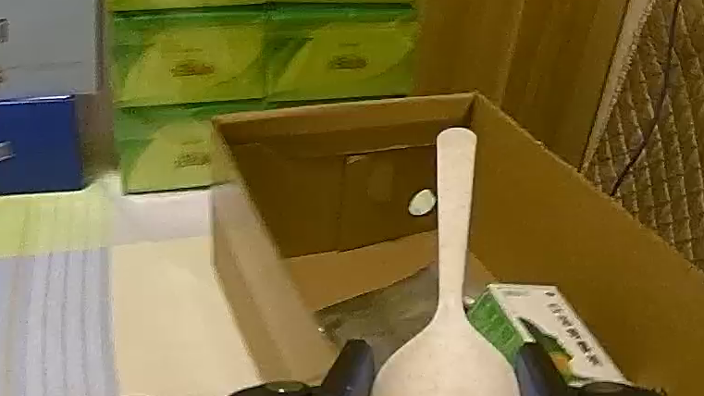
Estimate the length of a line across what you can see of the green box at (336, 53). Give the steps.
Actual size ~ 13.1 cm
Edges: (265, 53), (413, 53)
Size in the image = 413 - 265 = 148 px
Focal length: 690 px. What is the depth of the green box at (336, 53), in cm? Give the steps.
Distance from the camera = focal length * actual size / size in the image = 690 * 13.1 / 148 = 61.1 cm
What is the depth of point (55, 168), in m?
0.534
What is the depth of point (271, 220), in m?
0.507
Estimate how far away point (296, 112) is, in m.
0.470
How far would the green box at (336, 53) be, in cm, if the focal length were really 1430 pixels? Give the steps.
Distance from the camera = focal length * actual size / size in the image = 1430 * 13.1 / 148 = 126.6 cm
